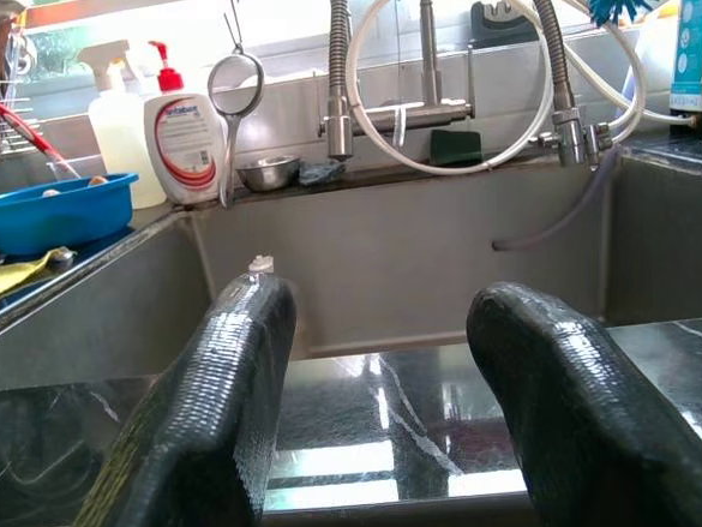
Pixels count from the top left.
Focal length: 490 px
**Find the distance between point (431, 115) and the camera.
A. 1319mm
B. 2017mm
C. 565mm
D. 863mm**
C

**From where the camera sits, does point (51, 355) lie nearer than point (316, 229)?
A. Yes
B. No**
A

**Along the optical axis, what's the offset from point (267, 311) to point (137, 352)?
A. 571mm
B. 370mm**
B

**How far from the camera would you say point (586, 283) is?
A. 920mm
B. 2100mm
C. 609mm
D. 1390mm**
C

